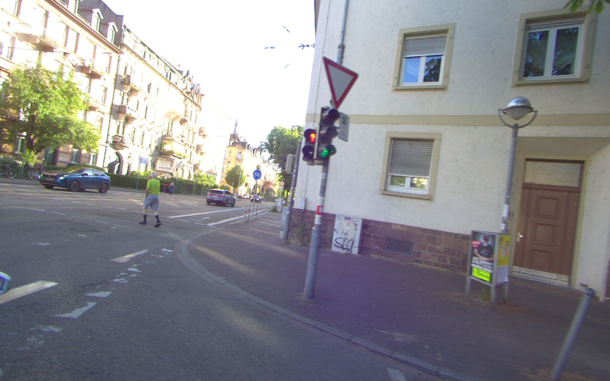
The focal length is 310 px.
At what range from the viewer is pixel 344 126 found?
16.9ft

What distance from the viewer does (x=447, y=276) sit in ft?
25.4

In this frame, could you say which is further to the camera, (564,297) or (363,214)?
(363,214)

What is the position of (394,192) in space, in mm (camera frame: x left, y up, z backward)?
(-2614, 185, -9301)

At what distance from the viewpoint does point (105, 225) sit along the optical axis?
9.42 metres

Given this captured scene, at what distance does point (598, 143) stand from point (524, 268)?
10.8ft

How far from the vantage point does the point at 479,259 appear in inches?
230

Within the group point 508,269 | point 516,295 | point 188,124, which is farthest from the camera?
point 188,124

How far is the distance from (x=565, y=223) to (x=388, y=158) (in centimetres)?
463

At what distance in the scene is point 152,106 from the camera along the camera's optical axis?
47.1m

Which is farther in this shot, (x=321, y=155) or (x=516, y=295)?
(x=516, y=295)

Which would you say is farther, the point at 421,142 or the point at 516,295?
the point at 421,142

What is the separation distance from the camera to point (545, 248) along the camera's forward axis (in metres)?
8.01

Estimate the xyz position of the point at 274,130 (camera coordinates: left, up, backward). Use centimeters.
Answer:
(505, 1054, -4997)

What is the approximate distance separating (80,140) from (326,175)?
26.6 meters

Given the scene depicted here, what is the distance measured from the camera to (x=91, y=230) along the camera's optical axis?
8.27m

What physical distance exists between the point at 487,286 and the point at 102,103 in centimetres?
4363

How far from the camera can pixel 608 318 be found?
571cm

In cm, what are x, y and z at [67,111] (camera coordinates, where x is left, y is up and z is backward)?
(1958, 688, -2574)

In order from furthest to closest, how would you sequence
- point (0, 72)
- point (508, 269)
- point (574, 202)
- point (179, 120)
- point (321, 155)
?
point (179, 120) > point (0, 72) > point (574, 202) > point (508, 269) > point (321, 155)

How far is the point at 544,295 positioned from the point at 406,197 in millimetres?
3760

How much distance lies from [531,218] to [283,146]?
33.4 m

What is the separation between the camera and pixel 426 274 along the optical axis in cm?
765
